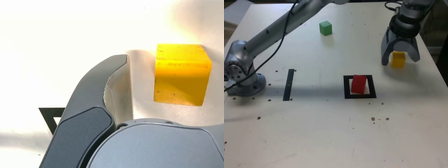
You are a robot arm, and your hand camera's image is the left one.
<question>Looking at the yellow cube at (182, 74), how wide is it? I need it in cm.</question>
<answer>It's about 4.0 cm across.</answer>
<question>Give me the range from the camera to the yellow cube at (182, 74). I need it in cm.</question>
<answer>I'd say 12.0 cm.</answer>
